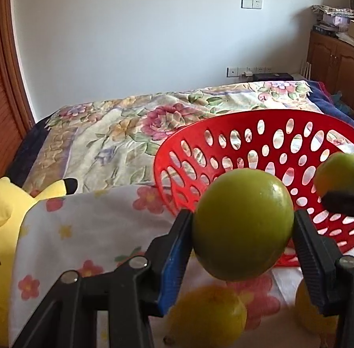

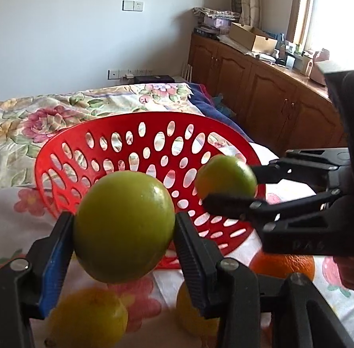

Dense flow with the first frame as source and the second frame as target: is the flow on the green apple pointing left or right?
left
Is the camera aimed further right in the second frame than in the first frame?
yes
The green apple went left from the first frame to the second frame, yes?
yes
